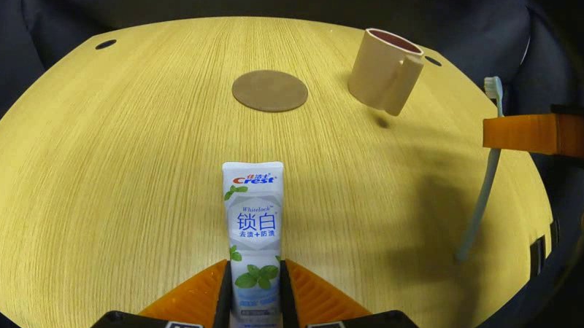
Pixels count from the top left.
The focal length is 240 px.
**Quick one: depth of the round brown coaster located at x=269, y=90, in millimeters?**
276

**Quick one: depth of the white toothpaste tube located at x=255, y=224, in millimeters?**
120

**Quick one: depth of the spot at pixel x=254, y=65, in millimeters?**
317

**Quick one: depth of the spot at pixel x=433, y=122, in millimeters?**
313

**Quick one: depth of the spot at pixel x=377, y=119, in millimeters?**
281

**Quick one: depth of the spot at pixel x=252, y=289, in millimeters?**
110

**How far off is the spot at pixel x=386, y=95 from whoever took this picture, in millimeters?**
259

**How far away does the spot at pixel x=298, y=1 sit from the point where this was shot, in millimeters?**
451

